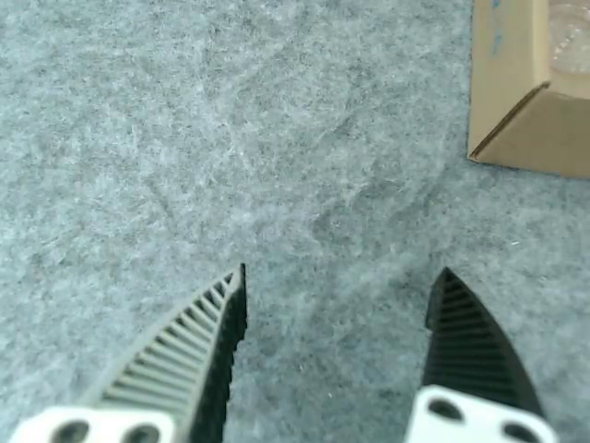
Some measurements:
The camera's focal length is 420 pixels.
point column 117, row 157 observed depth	17.5 cm.
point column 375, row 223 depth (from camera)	16.3 cm.
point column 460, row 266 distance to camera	15.8 cm.
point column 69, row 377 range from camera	15.0 cm.
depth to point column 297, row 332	15.2 cm.
